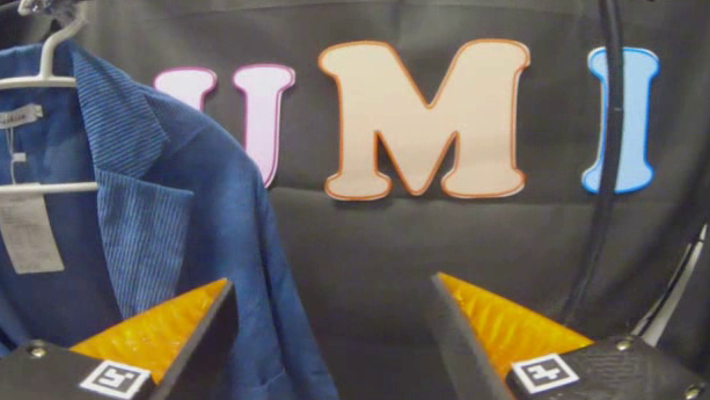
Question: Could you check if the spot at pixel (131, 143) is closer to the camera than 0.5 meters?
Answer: yes

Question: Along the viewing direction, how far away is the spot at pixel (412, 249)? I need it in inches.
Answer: I'd estimate 26.8 inches.

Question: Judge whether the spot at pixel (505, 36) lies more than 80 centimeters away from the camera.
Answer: no

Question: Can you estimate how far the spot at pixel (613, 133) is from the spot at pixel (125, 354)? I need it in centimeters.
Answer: They're about 35.2 centimeters apart.

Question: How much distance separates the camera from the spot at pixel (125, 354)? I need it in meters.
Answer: Somewhere near 0.083 meters.

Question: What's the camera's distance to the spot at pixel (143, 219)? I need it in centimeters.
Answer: It's roughly 25.7 centimeters from the lens.

